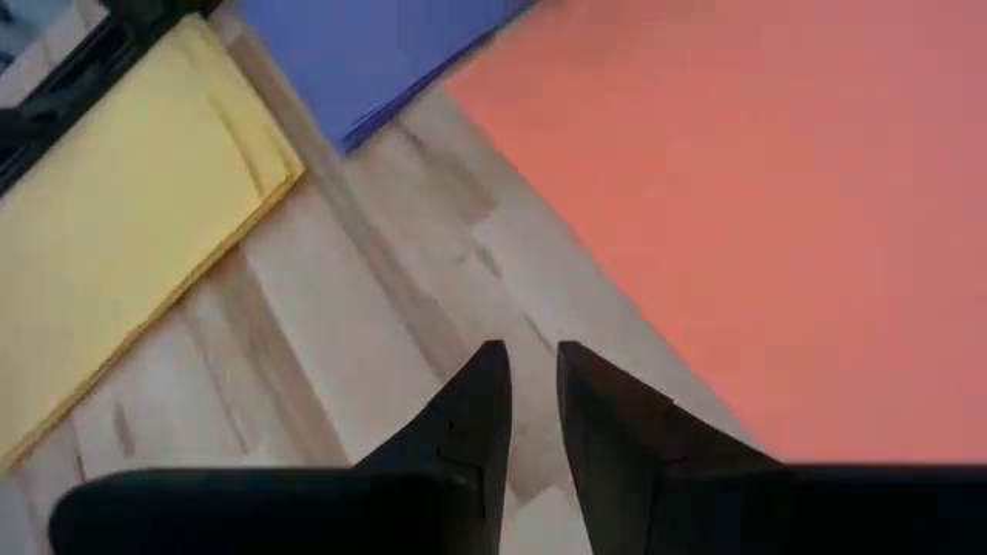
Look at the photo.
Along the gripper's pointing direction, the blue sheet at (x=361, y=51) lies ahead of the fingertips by 28.6 centimeters.
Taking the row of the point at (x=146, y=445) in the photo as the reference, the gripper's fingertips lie above it.
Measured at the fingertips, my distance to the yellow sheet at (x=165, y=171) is 39.0 centimeters.
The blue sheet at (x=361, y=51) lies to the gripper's left.
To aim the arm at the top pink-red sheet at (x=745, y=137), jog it 11.3 centimeters to the right and 3.5 centimeters up.
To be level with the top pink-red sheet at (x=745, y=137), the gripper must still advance 16.0 centimeters.
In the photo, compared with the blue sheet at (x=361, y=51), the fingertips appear lower.
